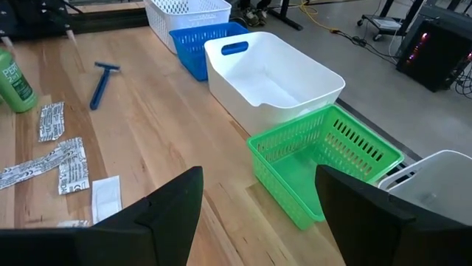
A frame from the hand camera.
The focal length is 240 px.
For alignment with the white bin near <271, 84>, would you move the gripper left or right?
Right
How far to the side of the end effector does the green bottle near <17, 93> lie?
32.0 centimeters to the left
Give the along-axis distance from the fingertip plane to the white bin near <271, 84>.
36.1 centimeters
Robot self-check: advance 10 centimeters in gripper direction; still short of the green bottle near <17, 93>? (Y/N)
Y
